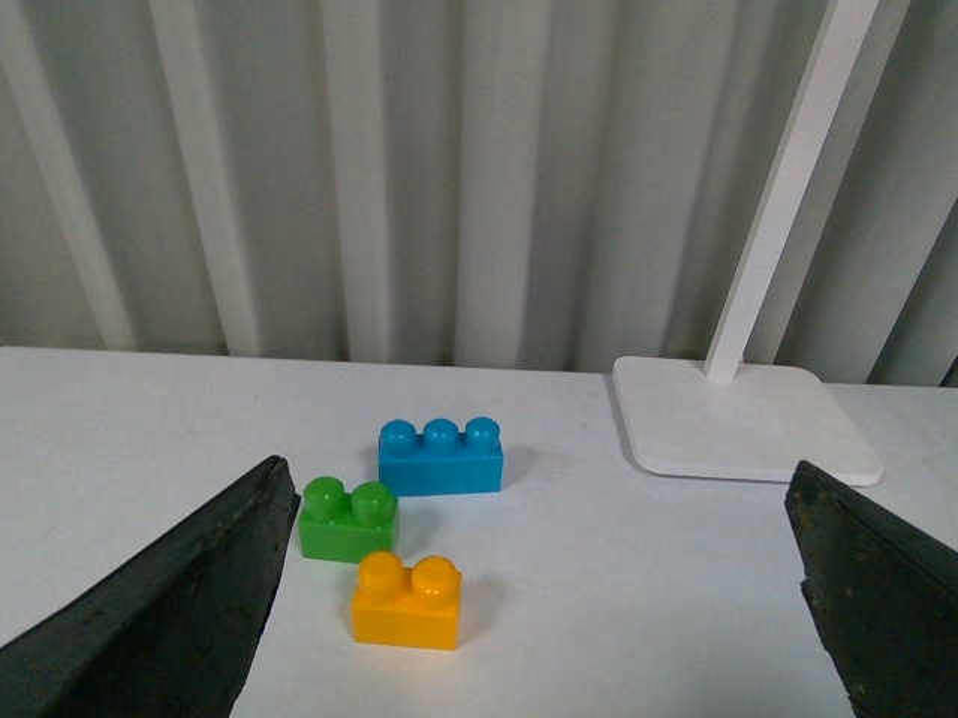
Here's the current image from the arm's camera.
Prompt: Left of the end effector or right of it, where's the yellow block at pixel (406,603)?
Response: left

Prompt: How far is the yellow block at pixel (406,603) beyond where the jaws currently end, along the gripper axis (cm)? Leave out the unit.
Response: 15

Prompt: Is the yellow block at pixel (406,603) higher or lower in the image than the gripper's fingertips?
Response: lower

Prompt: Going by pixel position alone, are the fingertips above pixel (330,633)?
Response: yes

